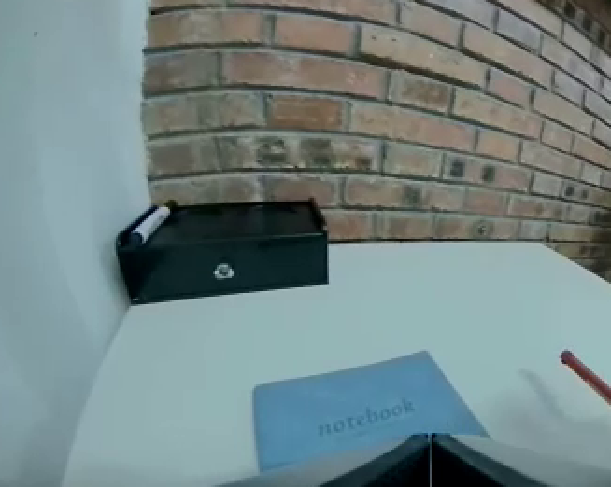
Figure out whether point (454,327) or point (202,256) is nearer the camera. Answer in a sentence. Of point (202,256) and point (454,327), the shallower in depth is point (454,327).
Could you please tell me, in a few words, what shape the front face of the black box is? A wide rectangle
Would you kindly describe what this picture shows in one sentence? A blue notebook, a black box with a white marker-like object on top, and a thin red object rest on a white surface beside a brick wall.
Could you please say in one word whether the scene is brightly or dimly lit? Brightly
Point (363,379) or the black box at (225,249), farther from camera? Answer in a sentence. Between point (363,379) and the black box at (225,249), the object deeper in the scene is the black box at (225,249).
